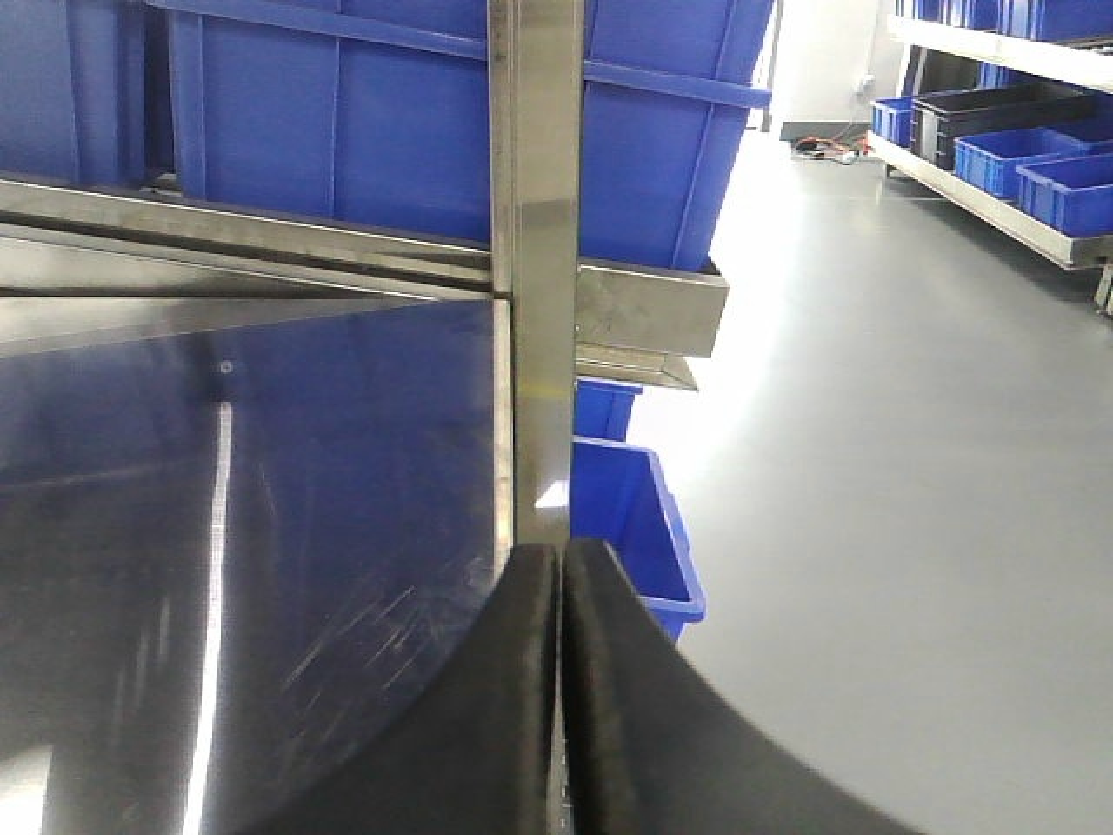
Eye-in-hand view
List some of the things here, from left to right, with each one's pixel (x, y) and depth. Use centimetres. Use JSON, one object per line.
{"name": "blue plastic bin", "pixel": [72, 72], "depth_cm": 66.2}
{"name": "blue plastic bin", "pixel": [279, 106], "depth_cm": 67.9}
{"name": "metal shelving rack", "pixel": [560, 315], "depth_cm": 65.8}
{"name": "blue plastic bin", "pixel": [619, 494], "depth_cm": 129.7}
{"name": "blue plastic bin", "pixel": [705, 39], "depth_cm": 67.1}
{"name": "blue plastic bin", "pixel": [990, 162], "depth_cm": 318.1}
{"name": "blue plastic bin", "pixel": [1073, 197], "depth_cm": 270.4}

